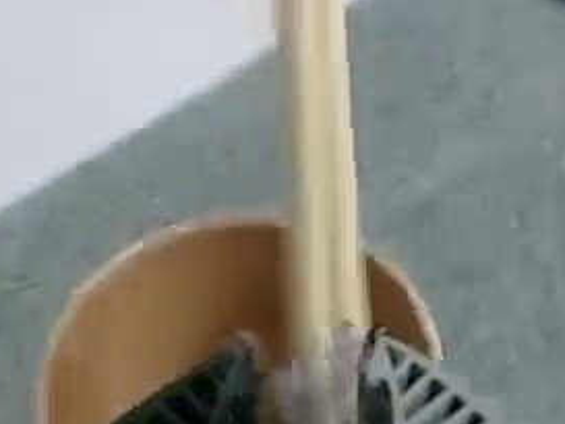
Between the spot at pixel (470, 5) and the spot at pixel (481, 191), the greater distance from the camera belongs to the spot at pixel (470, 5).
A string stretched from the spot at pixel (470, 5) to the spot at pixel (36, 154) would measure 0.285 meters.
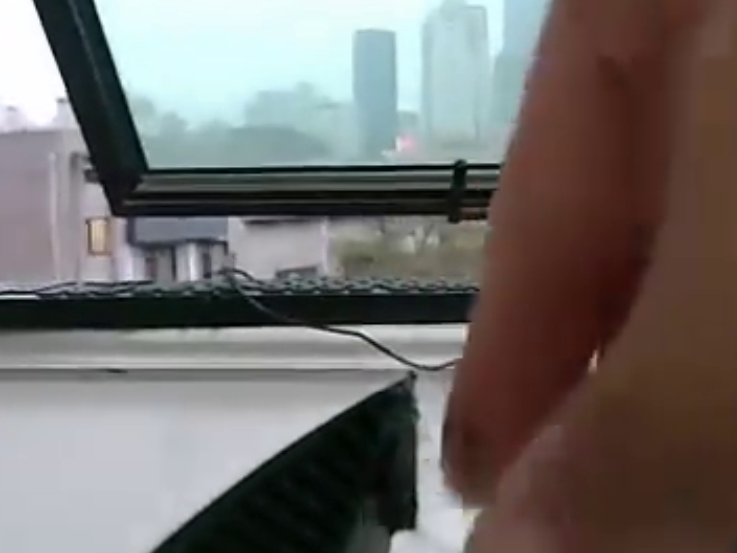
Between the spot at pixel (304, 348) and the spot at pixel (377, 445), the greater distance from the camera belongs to the spot at pixel (304, 348).
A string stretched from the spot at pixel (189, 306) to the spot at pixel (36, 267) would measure 0.244 meters.
